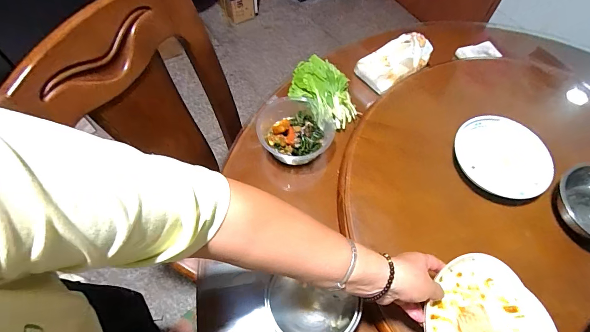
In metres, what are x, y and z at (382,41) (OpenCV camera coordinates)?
(0.206, -0.286, 0.752)

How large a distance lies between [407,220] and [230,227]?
37.6cm

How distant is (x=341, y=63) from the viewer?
2.530 ft

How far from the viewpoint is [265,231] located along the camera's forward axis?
291 millimetres

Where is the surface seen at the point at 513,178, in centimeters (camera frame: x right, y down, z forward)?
(39.6, 2.4, 56.6)

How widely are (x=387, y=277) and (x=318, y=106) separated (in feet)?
1.36

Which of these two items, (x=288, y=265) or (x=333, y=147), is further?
(x=333, y=147)

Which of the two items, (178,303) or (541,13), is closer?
(178,303)

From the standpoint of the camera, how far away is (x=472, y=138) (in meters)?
0.61

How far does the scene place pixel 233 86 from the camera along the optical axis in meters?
1.74

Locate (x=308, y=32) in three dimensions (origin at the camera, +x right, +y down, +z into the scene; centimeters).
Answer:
(8.6, -76.6, 189.3)

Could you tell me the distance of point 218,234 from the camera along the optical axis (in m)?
0.28

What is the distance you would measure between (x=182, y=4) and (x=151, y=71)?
0.461ft

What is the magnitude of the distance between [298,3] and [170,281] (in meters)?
1.75

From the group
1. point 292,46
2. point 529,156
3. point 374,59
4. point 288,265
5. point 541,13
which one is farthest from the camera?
point 292,46

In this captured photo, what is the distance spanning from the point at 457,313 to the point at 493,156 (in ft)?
1.04

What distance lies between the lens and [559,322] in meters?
0.46

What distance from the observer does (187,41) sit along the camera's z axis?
0.68m

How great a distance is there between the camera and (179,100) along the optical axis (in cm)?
72.3

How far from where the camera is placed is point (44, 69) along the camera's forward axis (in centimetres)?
50.2

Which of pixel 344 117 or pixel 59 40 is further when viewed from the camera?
pixel 344 117

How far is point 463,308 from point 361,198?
230 millimetres

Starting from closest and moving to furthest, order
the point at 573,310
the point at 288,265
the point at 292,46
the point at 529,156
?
the point at 288,265 < the point at 573,310 < the point at 529,156 < the point at 292,46
